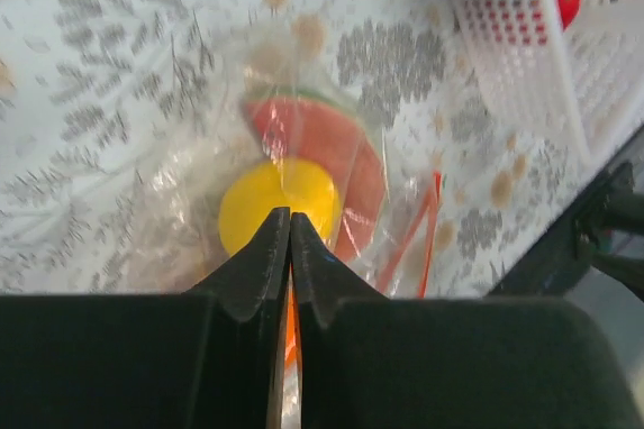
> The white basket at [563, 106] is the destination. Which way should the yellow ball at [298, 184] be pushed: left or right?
Right
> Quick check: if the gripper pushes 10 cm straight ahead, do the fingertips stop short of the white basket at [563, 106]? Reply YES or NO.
YES
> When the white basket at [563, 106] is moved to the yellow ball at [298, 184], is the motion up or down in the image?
Down
